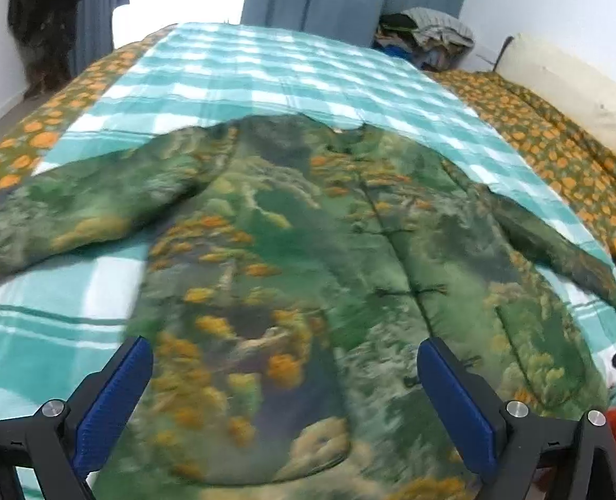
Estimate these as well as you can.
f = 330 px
Operator: What's the camera's distance to the point at x=262, y=140 in millimetres? Roughly is fine. Tell me briefly.
Robot: It's about 443 millimeters away.
Operator: The point at x=177, y=105 and the point at x=262, y=140: distance in millimetres? Roughly is fine. Tell me briefly.
Robot: Around 236 millimeters, point to point.
Operator: The point at x=252, y=246 vs the point at x=320, y=138, which is nearer the lens? Tell me briefly.
Robot: The point at x=252, y=246 is closest.
Operator: Identify whichever of the point at x=183, y=323 and the point at x=108, y=133 lies farther from the camera. Tell me briefly.
Robot: The point at x=108, y=133.
Operator: How far off is the point at x=177, y=105 from whoever took this picture in millimetres? Roughly is fine. Tell me briefly.
Robot: About 538 millimeters.
